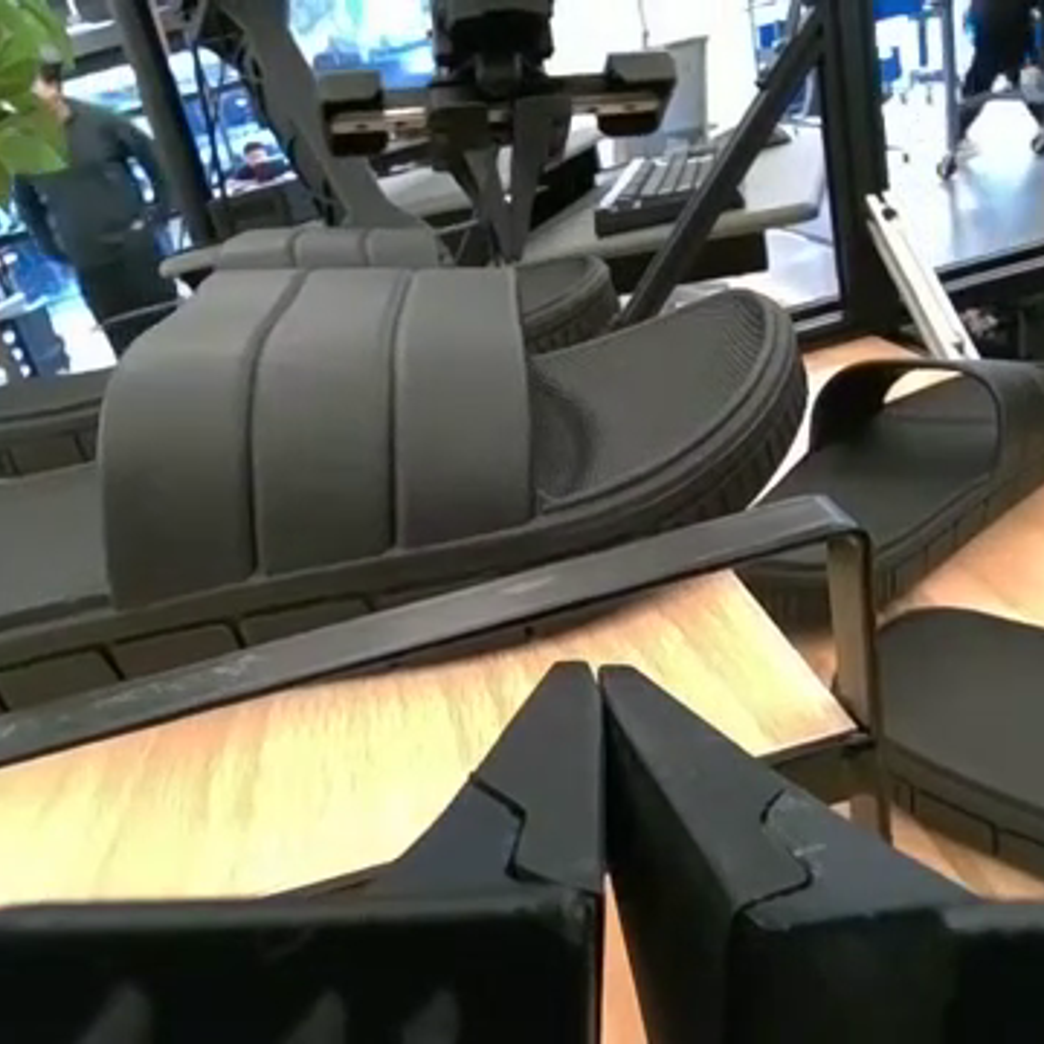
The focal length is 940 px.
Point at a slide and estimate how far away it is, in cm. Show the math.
Pixel: (358, 462)
Edges: (153, 329), (241, 644)
Apparent span = √((241 - 153)² + (644 - 329)²) = 327 px
Physical span ≈ 5.1 cm
Depth = focal length · physical span / apparent span = 940 · 5.1 / 327 = 14.7 cm
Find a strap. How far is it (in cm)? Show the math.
Pixel: (317, 419)
Edges: (101, 455), (522, 371)
Apparent span = √((522 - 101)² + (455 - 371)²) = 429 px
Physical span ≈ 6.4 cm
Depth = focal length · physical span / apparent span = 940 · 6.4 / 429 = 14.0 cm
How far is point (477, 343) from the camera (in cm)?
15.2
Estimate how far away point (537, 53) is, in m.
0.475
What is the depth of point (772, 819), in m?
0.068
